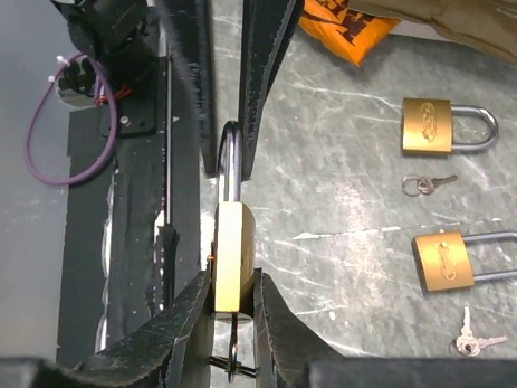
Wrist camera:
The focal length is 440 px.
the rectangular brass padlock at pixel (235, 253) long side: 3.1 cm.
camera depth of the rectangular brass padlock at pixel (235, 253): 12.1 cm.
